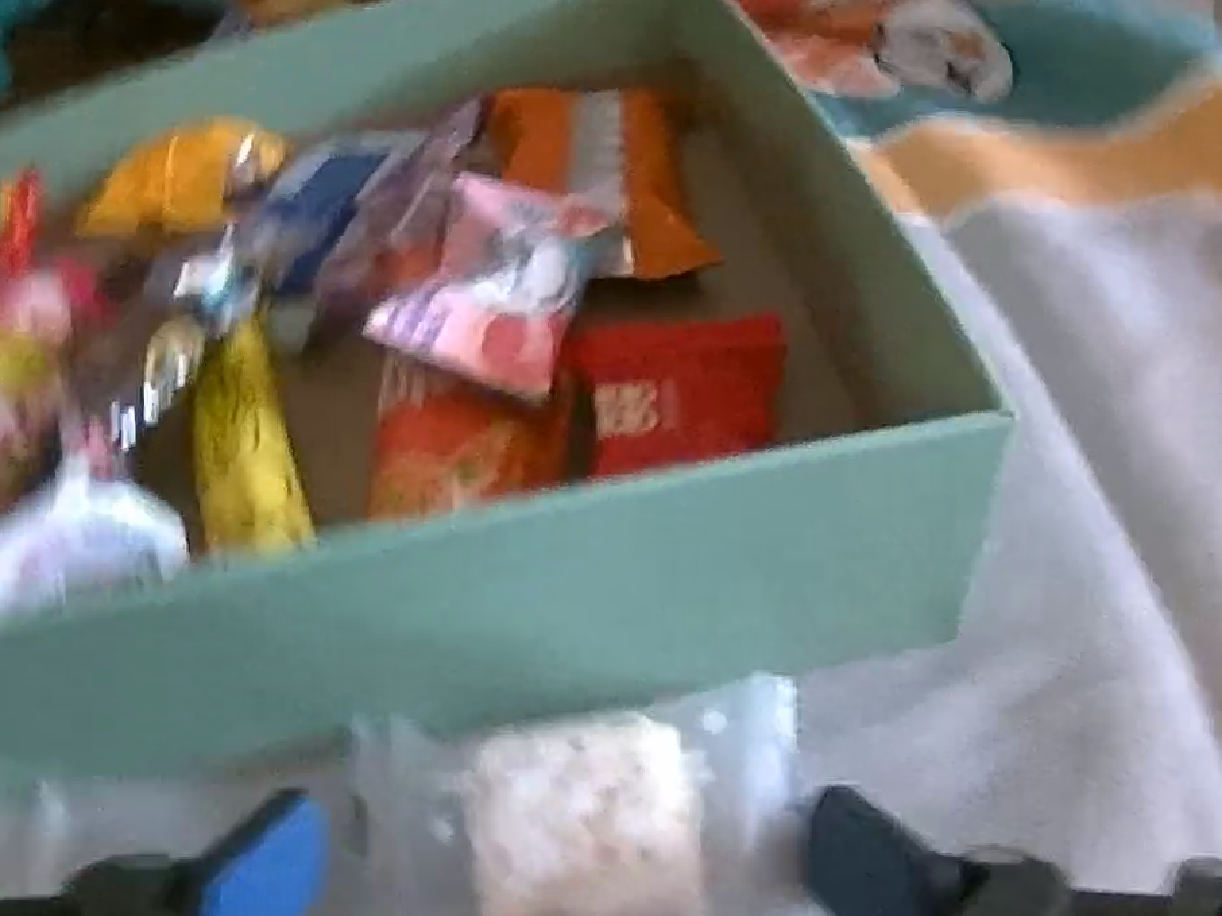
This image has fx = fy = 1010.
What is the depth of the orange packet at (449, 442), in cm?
21.6
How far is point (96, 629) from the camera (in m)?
0.153
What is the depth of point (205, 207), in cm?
28.8
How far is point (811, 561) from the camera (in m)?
0.163
